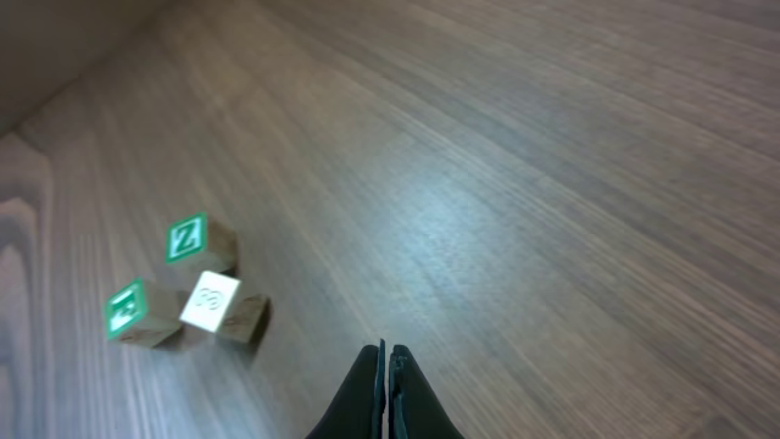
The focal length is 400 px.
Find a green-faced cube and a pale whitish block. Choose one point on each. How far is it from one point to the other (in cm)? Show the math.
Green-faced cube: pixel (201, 245), depth ≈ 24.1 cm
Pale whitish block: pixel (223, 309), depth ≈ 21.4 cm
Gap across the image ≈ 4.1 cm
Depth gap = 24.1 - 21.4 = 2.7 cm
Straight-line distance = √(gap across the image² + depth gap²) = √(4.1² + 2.7²) = 4.9 cm
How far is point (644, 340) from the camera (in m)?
0.169
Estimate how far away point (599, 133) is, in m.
0.220
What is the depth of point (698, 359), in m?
0.160
